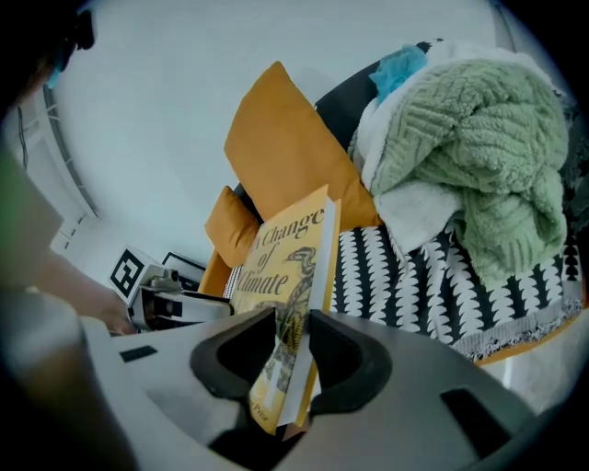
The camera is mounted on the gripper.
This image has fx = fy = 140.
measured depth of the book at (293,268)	0.13 meters
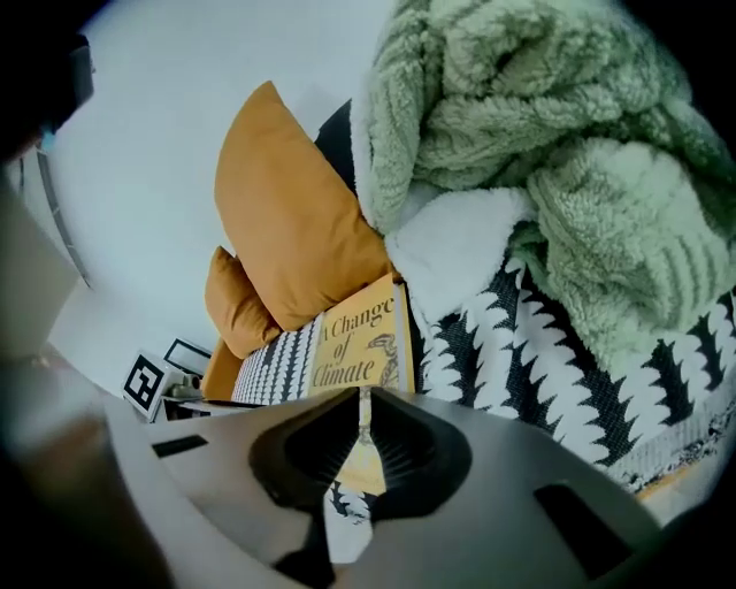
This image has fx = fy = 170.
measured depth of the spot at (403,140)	0.10 meters
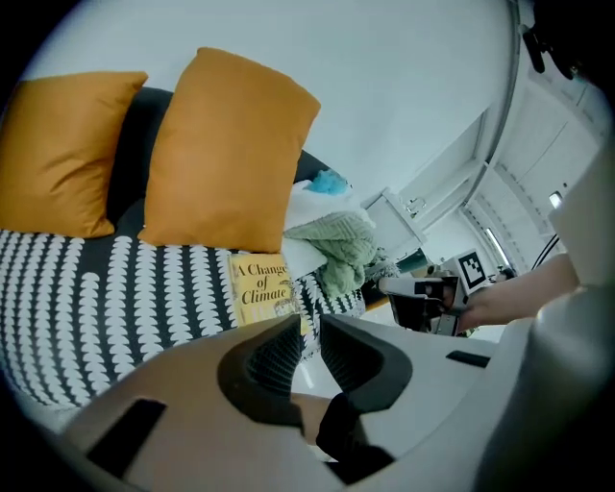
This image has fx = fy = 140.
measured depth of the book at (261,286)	0.35 meters
